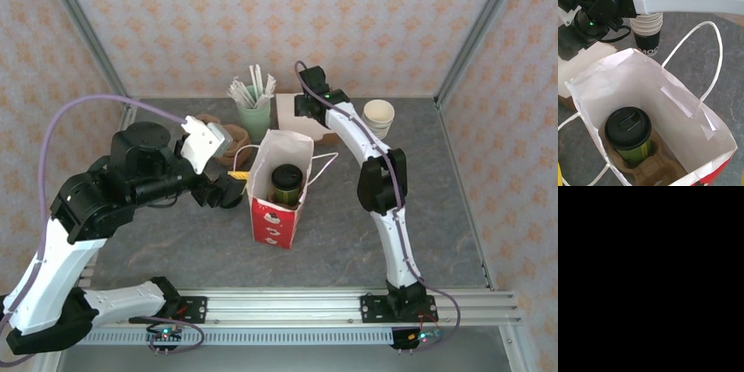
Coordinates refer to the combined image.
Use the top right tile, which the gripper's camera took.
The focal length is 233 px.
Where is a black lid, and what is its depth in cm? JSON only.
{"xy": [629, 125], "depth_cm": 42.8}
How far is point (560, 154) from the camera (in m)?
0.535
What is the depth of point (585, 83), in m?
0.352
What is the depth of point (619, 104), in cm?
44.8
